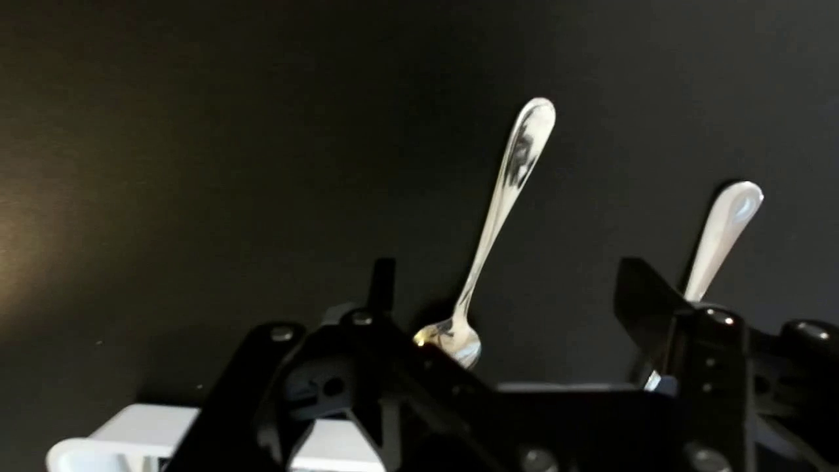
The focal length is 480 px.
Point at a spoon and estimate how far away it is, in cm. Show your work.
Location: (735, 207)
Edge pixels: (687, 283), (750, 182)
Size in pixels = √((750 - 687)² + (283 - 182)²) = 119 px
Real size ≈ 5.7 cm
Distance from the camera = focal length · real size / size in pixels = 480 · 5.7 / 119 = 23.0 cm
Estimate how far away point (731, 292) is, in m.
0.252
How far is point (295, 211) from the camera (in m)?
0.233
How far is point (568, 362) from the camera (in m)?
0.269
